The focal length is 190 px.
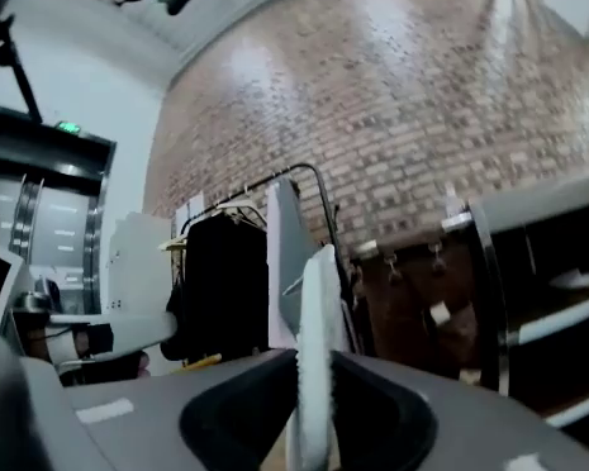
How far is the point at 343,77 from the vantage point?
107.7cm

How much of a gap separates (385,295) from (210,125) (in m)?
2.059

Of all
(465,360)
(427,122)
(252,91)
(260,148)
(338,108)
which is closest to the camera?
(465,360)

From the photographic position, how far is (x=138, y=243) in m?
1.441

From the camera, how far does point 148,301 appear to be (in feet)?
4.475

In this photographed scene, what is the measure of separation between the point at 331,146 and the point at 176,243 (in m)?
0.999

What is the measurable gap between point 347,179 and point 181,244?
3.071 feet

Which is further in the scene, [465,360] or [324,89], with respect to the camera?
[324,89]

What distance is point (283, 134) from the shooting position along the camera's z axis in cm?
122.5

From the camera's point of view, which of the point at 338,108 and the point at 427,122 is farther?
the point at 338,108

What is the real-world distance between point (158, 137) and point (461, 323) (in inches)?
144.14

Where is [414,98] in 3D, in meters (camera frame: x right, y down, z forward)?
(0.644, -0.789, 0.835)

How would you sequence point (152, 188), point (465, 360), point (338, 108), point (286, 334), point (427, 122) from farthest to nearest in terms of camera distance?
point (152, 188) > point (338, 108) > point (427, 122) > point (286, 334) > point (465, 360)

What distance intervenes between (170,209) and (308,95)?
1639mm

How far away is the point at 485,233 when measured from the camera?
11.33 inches

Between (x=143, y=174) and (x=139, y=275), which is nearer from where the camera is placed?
(x=139, y=275)

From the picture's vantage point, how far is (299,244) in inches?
20.40

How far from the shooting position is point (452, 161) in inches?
27.93

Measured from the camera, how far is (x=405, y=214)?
79.0 cm

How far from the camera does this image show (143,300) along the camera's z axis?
1331 mm

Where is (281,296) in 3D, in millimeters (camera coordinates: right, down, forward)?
(-36, 164, 495)

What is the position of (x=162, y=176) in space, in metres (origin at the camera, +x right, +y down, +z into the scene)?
(-1.581, -0.725, 2.068)

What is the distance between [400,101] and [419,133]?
245 mm
